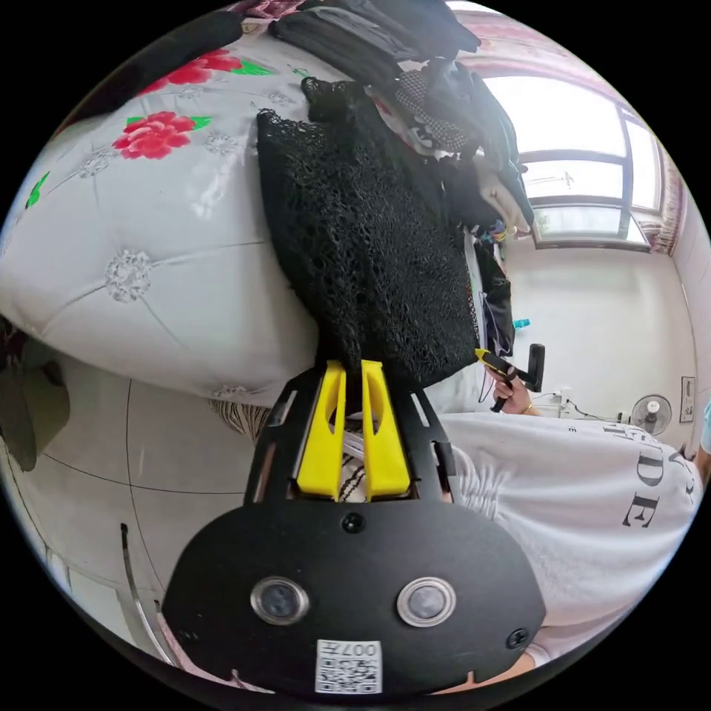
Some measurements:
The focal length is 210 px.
Prompt: Work out how far the surface at column 262, row 315 is from the camera's viewpoint. In mm, please. Reply in plain English.
Response: The depth is 148 mm.

Prompt: What's the depth to the surface at column 204, row 510 (mm)? Reply in plain English.
Response: Somewhere near 665 mm.

Prompt: Give the 3D distance separating the surface at column 238, row 217 and the surface at column 358, row 546. In mm, please. Reply in plain English.
Response: Straight line: 205 mm.

Prompt: Find the distance between the surface at column 321, row 444 and the surface at column 262, row 315. In mm, please. Reply in plain English.
Response: 116 mm

Prompt: Hey, which is nearer the camera, the surface at column 358, row 546 or the surface at column 238, row 217? Reply in plain English.
Response: Should be the surface at column 358, row 546.

Prompt: Tell me if the surface at column 235, row 465 is nearer to the camera than 430 mm.
Response: no

Prompt: Length of the straight line joining the surface at column 223, row 271 and the surface at column 204, row 510 (mm)? Reply in plain English.
Response: Around 1140 mm.

